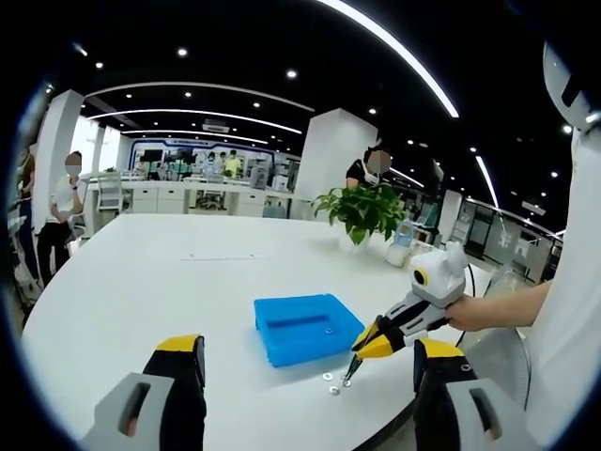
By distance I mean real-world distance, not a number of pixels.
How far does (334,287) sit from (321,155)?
2.956 m

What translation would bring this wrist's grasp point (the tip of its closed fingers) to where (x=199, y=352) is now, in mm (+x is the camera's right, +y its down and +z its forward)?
(-63, -1, -35)

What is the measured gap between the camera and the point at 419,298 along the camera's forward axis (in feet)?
0.850

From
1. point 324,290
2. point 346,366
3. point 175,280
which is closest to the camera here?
point 346,366

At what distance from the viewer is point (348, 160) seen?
118.79 inches

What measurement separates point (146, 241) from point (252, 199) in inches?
86.22

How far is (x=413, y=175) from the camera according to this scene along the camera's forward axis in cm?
437.0

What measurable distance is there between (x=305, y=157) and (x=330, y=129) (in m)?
0.777

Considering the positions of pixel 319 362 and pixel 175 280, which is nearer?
pixel 319 362

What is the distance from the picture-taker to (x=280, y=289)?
48.0cm

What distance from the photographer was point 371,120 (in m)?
3.057

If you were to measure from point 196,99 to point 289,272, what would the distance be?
4.639 m

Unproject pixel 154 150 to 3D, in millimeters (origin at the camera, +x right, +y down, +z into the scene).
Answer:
(-3676, -2151, 3148)

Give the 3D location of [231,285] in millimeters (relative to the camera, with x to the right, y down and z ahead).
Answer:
(-195, 102, 445)

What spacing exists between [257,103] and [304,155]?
1.708 m

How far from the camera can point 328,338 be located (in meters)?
0.278

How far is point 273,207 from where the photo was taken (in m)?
3.667

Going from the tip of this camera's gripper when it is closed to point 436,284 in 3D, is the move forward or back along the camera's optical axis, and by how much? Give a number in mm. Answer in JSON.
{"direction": "forward", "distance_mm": 97}

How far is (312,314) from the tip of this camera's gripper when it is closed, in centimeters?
28.8

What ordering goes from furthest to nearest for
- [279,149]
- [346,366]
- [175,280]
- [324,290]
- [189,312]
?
1. [279,149]
2. [324,290]
3. [175,280]
4. [189,312]
5. [346,366]

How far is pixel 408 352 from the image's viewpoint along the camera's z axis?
323 mm

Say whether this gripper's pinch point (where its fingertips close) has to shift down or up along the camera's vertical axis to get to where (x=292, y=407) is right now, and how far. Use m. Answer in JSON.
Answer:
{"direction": "down", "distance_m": 0.157}

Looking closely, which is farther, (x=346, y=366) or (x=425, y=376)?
(x=346, y=366)

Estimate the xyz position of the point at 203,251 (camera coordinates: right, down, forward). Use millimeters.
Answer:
(-355, 27, 577)

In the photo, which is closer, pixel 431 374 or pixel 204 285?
pixel 431 374

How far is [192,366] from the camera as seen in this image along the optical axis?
0.207 feet

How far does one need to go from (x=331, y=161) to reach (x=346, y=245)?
7.613ft
